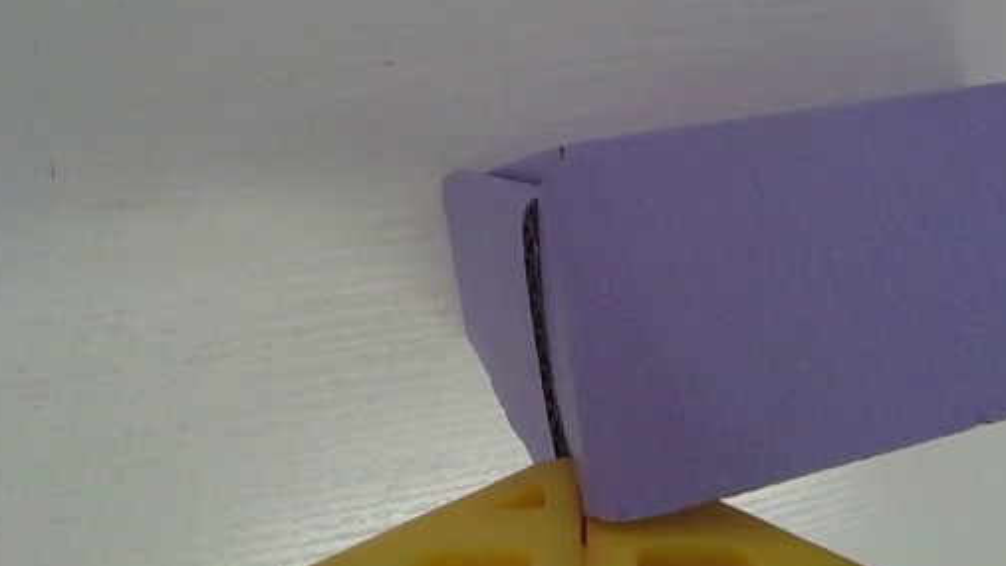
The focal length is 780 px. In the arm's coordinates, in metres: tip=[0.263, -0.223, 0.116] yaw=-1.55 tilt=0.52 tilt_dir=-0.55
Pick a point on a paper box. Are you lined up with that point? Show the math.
Paper box: at (856, 292)
Spot straight below the gripper: (447, 349)
Error right in the picture ≈ 0.028 m
Error up in the picture ≈ 0.026 m
Picture right, in the arm's axes = (cos(yaw), sin(yaw)) = (cos(-1.55), sin(-1.55)) = (0.021, -1.000)
Picture up, in the arm's axes = (-sin(yaw), cos(yaw)) = (1.000, 0.021)
Move = error right × picture right + error up × picture up = 0.028 × (0.021, -1.000) + 0.026 × (1.000, 0.021) = (0.027, -0.027) m
Goal = tip + move = (0.263, -0.223) + (0.027, -0.027) = (0.290, -0.250) m
Distance to move = √(0.027² + (-0.027)²) = 0.038 m
Lined up (within 0.02 m)? 0.038 ≥ 0.02, so no
